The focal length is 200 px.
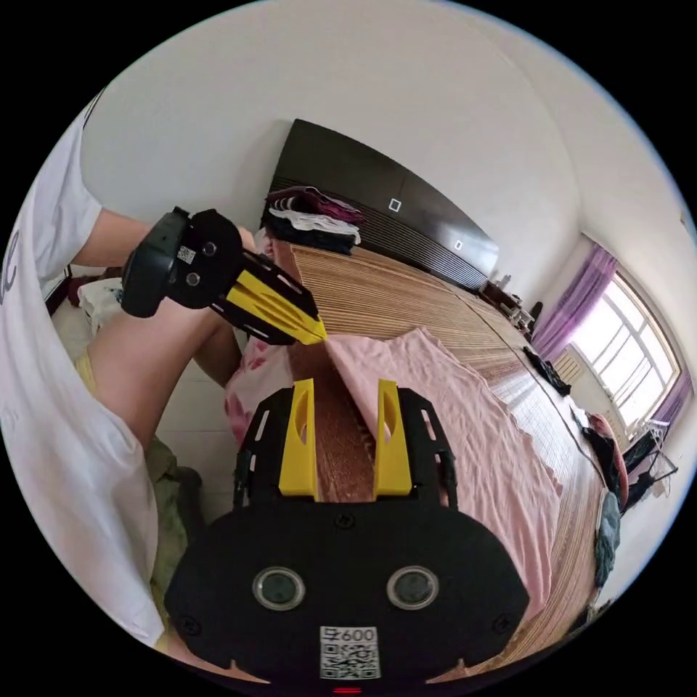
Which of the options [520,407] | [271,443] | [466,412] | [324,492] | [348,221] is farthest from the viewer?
[348,221]

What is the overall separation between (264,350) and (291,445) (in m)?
0.28

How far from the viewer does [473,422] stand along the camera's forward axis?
1.141 feet

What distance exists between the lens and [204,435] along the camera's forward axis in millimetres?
680

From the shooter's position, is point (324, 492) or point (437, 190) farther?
point (437, 190)

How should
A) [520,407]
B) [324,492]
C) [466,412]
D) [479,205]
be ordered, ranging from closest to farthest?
1. [324,492]
2. [466,412]
3. [520,407]
4. [479,205]

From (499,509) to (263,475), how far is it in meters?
0.38

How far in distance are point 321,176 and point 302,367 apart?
1115mm

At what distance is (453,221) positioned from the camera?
131.3cm

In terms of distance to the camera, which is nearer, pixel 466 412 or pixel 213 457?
pixel 466 412

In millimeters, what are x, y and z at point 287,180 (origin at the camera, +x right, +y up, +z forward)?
(-314, 904, 783)

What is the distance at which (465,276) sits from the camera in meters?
1.76

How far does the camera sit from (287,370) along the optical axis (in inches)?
11.44

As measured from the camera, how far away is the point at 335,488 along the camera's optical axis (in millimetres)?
199

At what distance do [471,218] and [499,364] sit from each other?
155.6 cm

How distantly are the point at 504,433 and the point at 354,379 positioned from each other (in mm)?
379

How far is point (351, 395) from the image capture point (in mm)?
276

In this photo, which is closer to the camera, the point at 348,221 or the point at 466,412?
the point at 466,412

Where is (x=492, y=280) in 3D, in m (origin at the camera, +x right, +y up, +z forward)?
(1.752, 0.951, 2.043)

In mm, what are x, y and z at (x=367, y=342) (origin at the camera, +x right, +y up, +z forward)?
(34, 31, 385)

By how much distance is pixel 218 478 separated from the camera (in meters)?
0.59

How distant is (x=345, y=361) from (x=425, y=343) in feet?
0.86

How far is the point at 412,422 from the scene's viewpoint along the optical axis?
3.33 inches
